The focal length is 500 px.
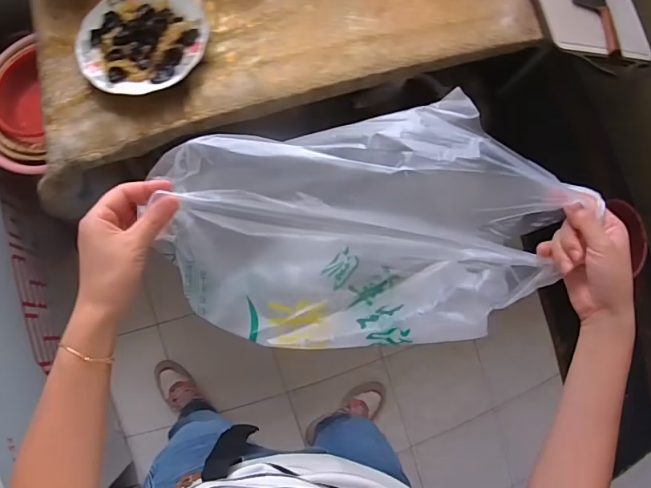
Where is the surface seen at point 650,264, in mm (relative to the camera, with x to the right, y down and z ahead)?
(1218, 93, 1549)

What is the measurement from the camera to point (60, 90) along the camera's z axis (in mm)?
650

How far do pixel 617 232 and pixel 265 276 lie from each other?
0.346 meters

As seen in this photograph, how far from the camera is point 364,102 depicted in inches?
40.79

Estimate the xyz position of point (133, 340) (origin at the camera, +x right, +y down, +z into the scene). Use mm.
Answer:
(-550, 286, 1339)

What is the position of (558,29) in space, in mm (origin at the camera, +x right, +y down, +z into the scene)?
(452, -394, 797)

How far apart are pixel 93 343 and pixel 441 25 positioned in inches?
28.76

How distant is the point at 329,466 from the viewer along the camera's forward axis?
1.543 feet

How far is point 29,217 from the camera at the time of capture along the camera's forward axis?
0.986 m

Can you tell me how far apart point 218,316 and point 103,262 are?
4.50 inches

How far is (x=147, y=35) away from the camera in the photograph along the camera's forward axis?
2.157 feet

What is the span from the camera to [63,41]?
655 mm

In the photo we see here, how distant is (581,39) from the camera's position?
0.801m

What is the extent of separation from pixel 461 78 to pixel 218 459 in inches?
48.10

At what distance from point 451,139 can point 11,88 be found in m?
0.930

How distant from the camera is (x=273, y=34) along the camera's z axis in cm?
72.3

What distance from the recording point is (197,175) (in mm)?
445
